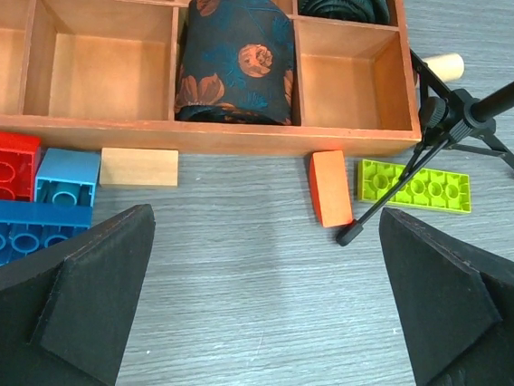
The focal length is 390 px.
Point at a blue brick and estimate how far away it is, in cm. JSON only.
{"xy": [68, 172], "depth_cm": 22.9}
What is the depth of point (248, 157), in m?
0.294
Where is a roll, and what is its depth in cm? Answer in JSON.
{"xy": [236, 68], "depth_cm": 22.2}
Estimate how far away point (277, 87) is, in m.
0.242
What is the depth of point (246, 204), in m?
0.286
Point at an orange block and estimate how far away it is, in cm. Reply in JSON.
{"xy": [329, 186], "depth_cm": 28.7}
